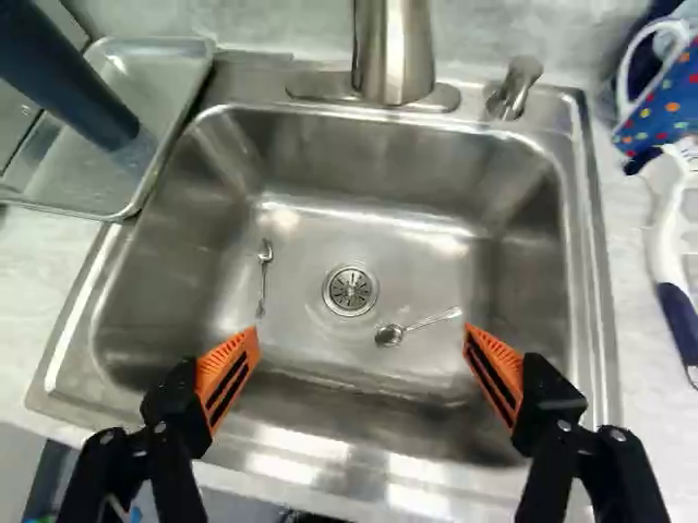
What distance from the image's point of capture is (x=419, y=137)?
0.389 meters

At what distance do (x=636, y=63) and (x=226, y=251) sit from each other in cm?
66.3

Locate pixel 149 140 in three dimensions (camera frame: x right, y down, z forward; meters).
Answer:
(-0.309, -0.194, 0.380)

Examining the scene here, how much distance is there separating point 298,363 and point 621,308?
0.467 m

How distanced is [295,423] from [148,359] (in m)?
0.230

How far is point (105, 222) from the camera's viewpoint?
1.113 ft

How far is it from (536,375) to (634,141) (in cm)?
39.6

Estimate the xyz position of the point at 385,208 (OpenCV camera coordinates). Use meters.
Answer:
(0.055, -0.131, 0.546)

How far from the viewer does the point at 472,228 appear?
518mm

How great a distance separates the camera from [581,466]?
0.102 meters

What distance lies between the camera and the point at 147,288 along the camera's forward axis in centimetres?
36.9

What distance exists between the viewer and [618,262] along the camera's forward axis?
11.79 inches

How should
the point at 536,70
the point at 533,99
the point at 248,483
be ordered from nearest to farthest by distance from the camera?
the point at 248,483 < the point at 536,70 < the point at 533,99

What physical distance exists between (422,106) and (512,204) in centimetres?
21.5

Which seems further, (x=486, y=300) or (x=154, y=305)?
(x=486, y=300)

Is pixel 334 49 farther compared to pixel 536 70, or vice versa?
pixel 334 49

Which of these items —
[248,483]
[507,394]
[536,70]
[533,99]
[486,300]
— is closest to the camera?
[507,394]

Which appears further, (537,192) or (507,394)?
(537,192)

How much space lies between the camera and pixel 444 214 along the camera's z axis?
0.526 metres

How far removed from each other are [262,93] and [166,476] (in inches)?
18.59

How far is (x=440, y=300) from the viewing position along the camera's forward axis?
0.507 m

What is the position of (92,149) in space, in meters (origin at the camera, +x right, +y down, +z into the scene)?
(-0.400, -0.182, 0.380)

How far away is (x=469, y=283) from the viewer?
0.507 metres
